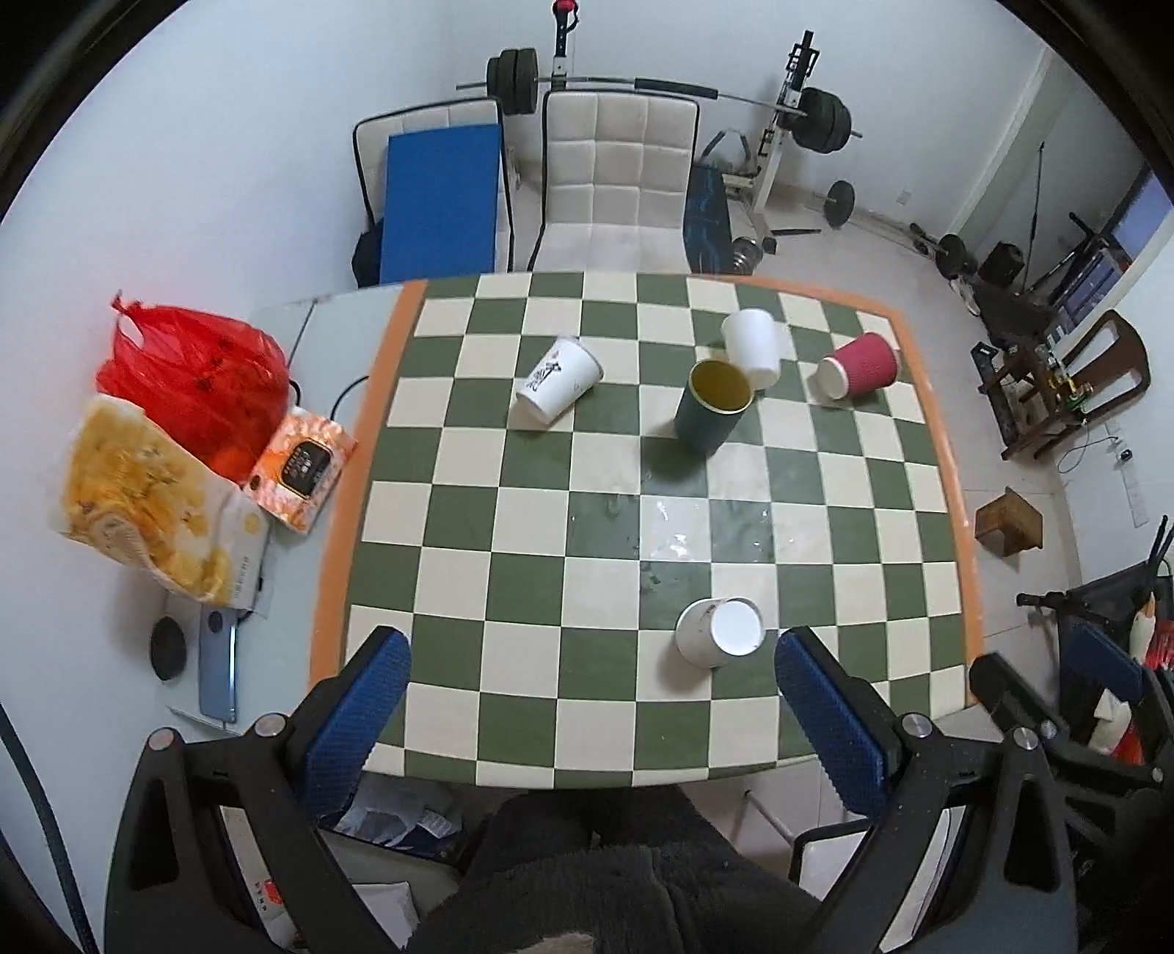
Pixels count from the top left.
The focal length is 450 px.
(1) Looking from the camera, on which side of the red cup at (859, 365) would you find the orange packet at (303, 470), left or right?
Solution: left
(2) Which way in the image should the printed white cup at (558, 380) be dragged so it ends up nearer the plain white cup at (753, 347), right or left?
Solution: right
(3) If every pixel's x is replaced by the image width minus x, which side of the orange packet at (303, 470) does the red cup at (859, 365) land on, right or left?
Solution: left
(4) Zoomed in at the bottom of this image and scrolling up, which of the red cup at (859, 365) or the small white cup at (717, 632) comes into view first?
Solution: the small white cup
